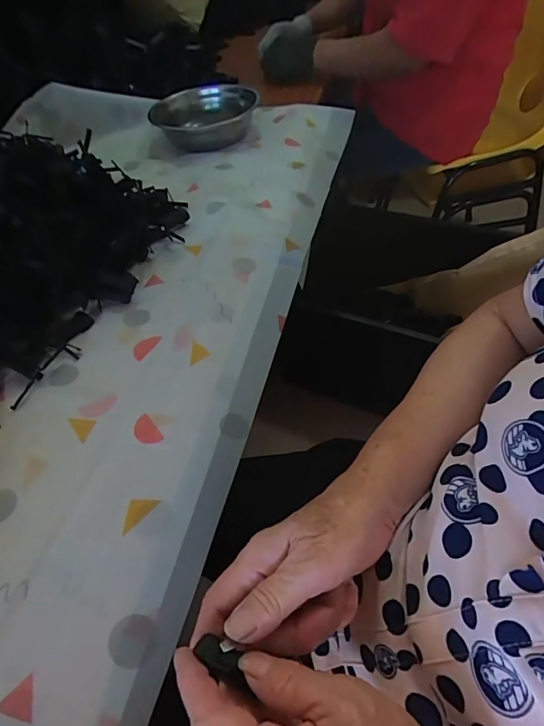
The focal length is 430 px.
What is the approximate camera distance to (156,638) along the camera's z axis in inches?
11.88

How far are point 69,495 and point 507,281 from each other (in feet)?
3.24

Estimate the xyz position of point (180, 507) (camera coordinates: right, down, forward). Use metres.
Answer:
(-0.076, 0.120, 0.356)

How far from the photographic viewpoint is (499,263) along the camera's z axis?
3.156 feet

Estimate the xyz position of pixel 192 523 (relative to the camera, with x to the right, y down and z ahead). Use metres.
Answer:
(-0.065, 0.131, 0.349)

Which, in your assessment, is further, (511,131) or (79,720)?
(511,131)

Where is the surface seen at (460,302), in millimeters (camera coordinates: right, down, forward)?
(463, -150, 1055)

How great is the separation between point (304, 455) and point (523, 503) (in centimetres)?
29.9

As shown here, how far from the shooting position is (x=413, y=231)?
3.631 ft

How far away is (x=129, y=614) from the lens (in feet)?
1.01

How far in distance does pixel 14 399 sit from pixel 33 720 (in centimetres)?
28.2

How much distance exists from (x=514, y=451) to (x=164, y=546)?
10.19 inches

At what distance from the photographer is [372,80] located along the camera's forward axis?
85.0cm

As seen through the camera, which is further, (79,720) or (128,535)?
(128,535)

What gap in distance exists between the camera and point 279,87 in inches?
36.50

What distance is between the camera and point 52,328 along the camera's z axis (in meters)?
0.50

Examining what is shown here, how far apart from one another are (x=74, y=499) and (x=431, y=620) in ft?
0.95

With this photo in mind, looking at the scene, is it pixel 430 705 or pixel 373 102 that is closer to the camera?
pixel 430 705

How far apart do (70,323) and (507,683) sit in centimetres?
50.8

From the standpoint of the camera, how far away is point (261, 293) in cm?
52.1

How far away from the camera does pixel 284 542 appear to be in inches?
9.91

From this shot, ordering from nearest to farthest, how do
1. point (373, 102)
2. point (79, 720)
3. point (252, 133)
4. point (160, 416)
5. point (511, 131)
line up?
point (79, 720) → point (160, 416) → point (252, 133) → point (373, 102) → point (511, 131)

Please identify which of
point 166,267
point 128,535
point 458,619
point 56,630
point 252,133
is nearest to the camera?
point 458,619
